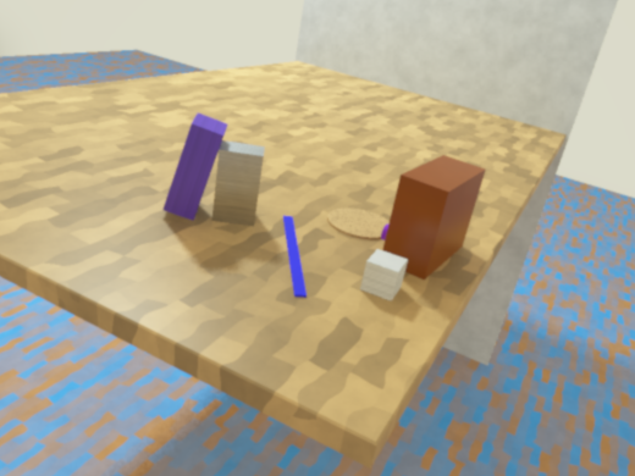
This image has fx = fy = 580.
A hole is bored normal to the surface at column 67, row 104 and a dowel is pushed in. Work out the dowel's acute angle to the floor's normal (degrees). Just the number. 0
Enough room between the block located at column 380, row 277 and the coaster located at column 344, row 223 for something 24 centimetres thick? nope
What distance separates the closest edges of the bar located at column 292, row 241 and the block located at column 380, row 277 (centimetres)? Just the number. 7
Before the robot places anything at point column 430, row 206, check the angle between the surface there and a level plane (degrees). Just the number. 90
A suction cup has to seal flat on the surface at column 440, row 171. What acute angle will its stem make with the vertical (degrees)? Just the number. 0
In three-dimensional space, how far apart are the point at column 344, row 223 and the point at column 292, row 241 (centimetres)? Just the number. 11
